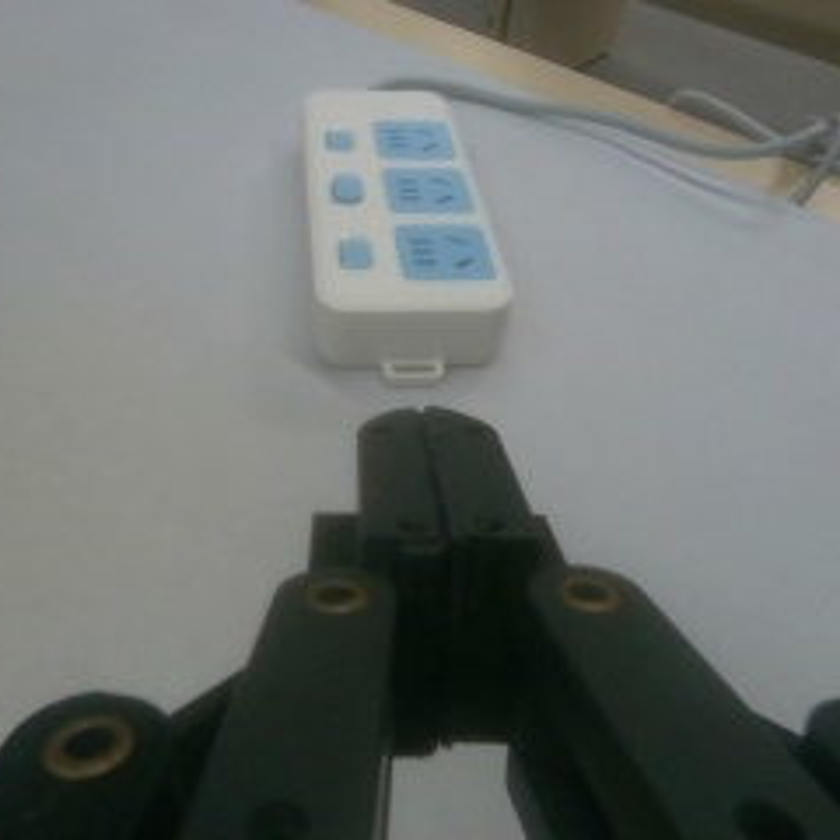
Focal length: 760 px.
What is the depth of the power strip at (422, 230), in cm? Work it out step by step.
Physical size ≈ 6.9 cm
Edges: (311, 236), (489, 227)
Size in the image = sqrt((489 - 311)^2 + (236 - 227)^2) = 178 px
Depth = focal length * physical size / size in the image = 760 * 6.9 / 178 = 29.5 cm
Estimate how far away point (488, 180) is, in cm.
37.6
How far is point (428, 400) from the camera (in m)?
0.273
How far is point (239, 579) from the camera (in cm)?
22.1
